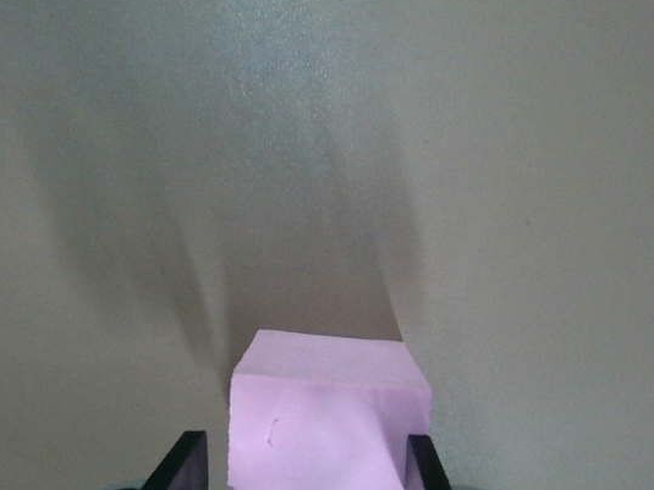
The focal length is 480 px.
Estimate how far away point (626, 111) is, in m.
0.195
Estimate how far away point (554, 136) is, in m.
0.196
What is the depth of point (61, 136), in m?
0.189
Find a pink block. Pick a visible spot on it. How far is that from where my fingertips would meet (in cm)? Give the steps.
Where the fingertips would meet: pixel (305, 469), depth: about 16.4 cm
Pink block: pixel (327, 407), depth: about 14.7 cm
Forward = object depth - fingertip depth = 14.7 - 16.4 = -1.7 cm
Right of the fingertips: about 0.8 cm
Down from the fingertips: about -2.6 cm
Distance = sqrt(forward^2 + right^2 + down^2) = sqrt((-1.7)^2 + 0.8^2 + (-2.6)^2) = 3.2 cm
